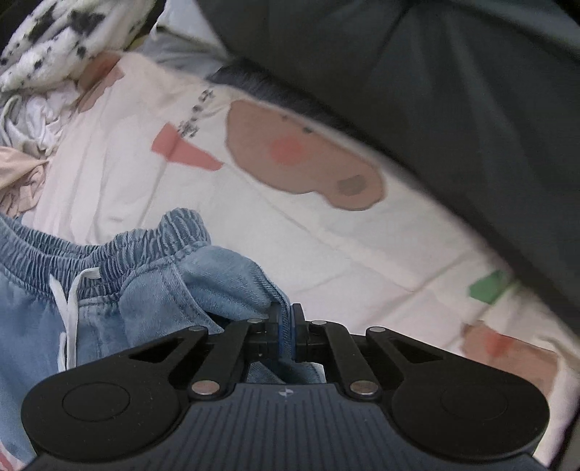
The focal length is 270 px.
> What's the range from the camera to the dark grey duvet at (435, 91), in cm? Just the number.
18.3
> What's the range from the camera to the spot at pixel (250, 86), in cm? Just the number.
31.1
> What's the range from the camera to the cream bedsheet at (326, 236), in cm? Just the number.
24.8
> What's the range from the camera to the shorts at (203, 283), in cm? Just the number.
13.6
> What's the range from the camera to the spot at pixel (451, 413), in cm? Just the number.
4.2
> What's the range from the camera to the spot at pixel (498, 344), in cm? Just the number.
20.7
